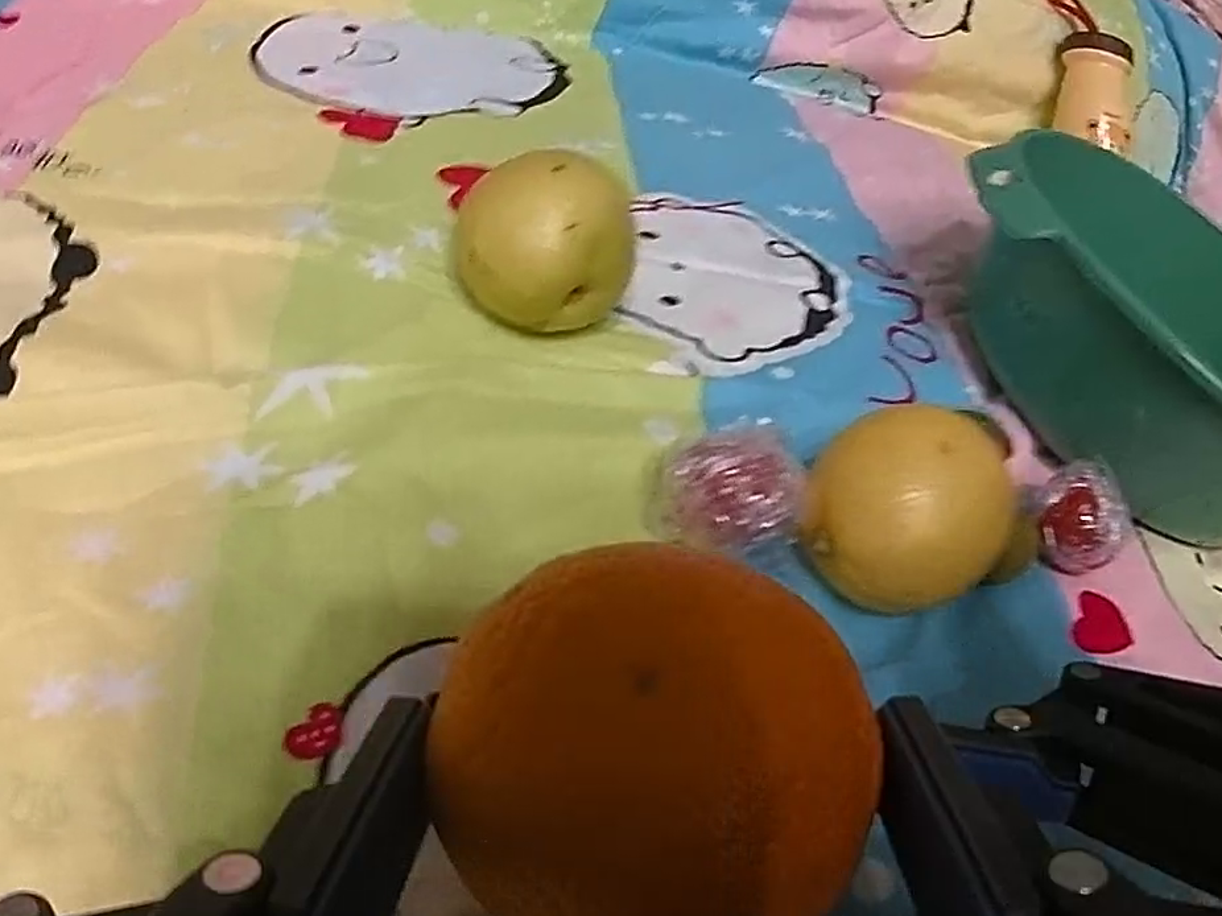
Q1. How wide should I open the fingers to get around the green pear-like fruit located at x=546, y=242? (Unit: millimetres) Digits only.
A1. 52

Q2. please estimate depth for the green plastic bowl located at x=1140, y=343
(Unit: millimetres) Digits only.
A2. 225

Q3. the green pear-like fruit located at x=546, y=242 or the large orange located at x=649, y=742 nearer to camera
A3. large orange

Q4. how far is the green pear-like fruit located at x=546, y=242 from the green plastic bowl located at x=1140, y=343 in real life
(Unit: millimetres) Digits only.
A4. 188

